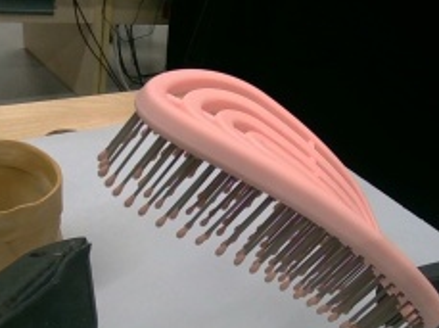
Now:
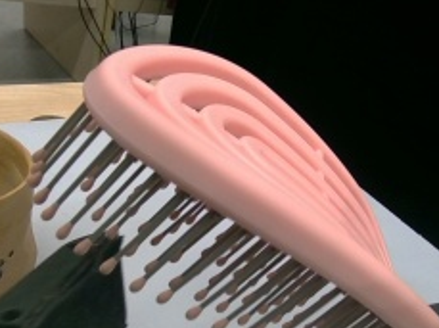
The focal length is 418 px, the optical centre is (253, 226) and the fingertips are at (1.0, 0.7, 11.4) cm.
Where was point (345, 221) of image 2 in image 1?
[337, 195]
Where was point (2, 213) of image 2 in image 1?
[37, 217]
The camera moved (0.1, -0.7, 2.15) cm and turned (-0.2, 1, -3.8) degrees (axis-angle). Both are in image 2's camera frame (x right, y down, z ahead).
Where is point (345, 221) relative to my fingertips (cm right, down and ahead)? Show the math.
In image 1: (337, 195)
Lens distortion: small
Without the rotation = (337, 195) rotated by (0.2, -1, 3.8) degrees = (331, 199)
Parallax in y = 199 - 221 = -22 px
Pixels from centre = 199 - 226 = -27 px
Depth = (focal length * move down - pixels from centre * move ahead) / parallax = (418 * (-0.7) - (-27) * 2.15) / (-22) = (-292.6 - (-58.05)) / (-22) = -234.55 / (-22) = 10.7 cm
Right of the camera = (x - centre x) * depth / focal length = (345 - 253) * 10.7 / 418 = 2.4 cm
Down from the camera = (y - centre y) * depth / focal length = (221 - 226) * 10.7 / 418 = -0.1 cm
From the fingertips = (right, down, depth) - fingertips = (2.4, -0.1, 10.7) - (1.0, 0.7, 11.4) = (1.4, -0.8, -0.7) cm
If I closed now, would that point be between the fingertips? maybe
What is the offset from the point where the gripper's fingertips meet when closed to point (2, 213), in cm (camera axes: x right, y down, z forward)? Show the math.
In image 1: (37, 217)
Lens distortion: small
Without the rotation = (37, 217) rotated by (0.2, -1, 3.8) degrees = (29, 201)
Parallax in x = 29 - 2 = 27 px
Pixels from centre = 29 - 253 = -224 px
Depth = (focal length * move right - pixels from centre * move ahead) / parallax = (418 * 0.1 - (-224) * 2.15) / 27 = (41.8 - (-481.6)) / 27 = 523.4 / 27 = 19.4 cm
Right of the camera = (x - centre x) * depth / focal length = (2 - 253) * 19.4 / 418 = -11.6 cm
Down from the camera = (y - centre y) * depth / focal length = (213 - 226) * 19.4 / 418 = -0.6 cm
From the fingertips = (right, down, depth) - fingertips = (-11.6, -0.6, 19.4) - (1.0, 0.7, 11.4) = (-12.6, -1.3, 8.0) cm
If I closed now, would that point be between the fingertips? no
